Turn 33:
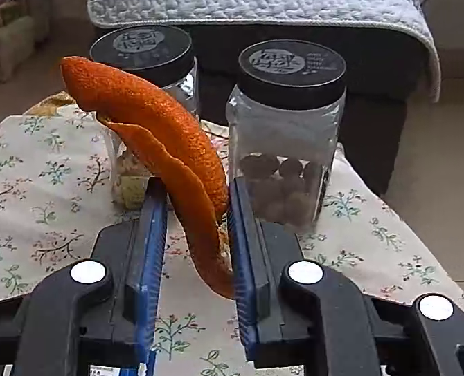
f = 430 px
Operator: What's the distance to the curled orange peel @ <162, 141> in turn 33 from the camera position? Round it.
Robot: 11cm
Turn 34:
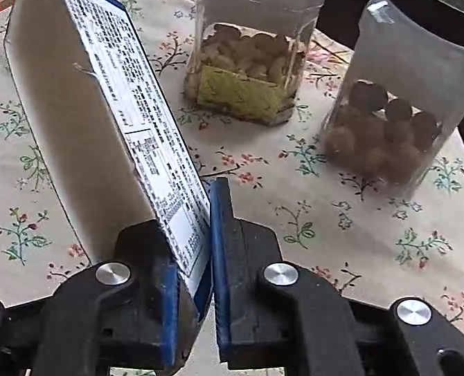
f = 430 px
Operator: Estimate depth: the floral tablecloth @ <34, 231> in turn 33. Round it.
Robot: 40cm
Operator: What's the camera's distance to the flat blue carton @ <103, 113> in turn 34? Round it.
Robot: 9cm
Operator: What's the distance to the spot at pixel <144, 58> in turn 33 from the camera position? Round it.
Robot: 34cm
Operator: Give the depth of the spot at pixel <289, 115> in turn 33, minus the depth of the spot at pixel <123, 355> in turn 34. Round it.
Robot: 26cm
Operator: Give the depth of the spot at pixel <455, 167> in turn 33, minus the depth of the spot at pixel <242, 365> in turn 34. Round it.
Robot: 79cm
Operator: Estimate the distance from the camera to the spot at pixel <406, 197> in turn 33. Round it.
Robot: 81cm
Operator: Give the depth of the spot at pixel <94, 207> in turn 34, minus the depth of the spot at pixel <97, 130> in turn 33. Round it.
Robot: -42cm
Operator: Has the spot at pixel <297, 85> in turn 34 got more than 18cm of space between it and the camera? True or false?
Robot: true
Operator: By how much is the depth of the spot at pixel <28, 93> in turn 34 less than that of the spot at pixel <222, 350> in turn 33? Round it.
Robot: 24cm
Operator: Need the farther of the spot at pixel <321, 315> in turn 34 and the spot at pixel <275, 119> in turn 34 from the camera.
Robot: the spot at pixel <275, 119> in turn 34
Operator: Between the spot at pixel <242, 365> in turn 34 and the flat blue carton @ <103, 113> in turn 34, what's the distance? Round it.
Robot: 6cm
